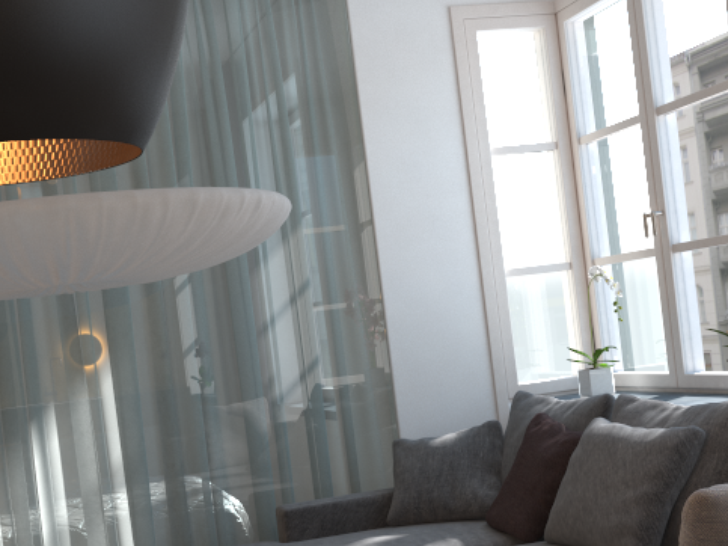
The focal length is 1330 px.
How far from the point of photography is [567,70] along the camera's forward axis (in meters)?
5.89

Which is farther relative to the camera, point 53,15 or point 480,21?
point 480,21

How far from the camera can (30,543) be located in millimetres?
5166

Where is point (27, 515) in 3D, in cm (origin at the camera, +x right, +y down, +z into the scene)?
(-132, 95, 517)

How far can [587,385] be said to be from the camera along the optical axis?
544 centimetres

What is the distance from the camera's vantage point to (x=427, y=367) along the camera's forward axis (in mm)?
5670

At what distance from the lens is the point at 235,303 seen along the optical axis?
5.46m

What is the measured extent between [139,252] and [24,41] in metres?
2.62

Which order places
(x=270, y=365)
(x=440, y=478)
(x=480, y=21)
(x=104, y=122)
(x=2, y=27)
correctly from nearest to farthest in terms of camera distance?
1. (x=2, y=27)
2. (x=104, y=122)
3. (x=440, y=478)
4. (x=270, y=365)
5. (x=480, y=21)

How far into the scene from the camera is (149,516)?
5.30 meters

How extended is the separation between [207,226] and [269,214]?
0.28 m

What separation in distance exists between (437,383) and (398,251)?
589mm

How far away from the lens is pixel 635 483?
3870 millimetres

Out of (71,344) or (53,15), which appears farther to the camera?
(71,344)

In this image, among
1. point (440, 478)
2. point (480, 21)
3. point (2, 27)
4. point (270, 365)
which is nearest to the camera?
point (2, 27)

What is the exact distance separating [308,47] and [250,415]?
5.08 feet

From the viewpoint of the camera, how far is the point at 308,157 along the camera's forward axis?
5.59 m

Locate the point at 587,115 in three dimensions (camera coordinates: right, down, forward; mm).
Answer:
(6561, -4607, 39699)

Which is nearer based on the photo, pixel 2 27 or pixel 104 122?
pixel 2 27

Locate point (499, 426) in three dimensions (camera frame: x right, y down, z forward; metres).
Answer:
(0.53, 0.60, 5.18)

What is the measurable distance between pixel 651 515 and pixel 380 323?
6.73 ft

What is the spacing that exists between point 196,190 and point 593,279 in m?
2.67

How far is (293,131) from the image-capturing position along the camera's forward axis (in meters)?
5.58
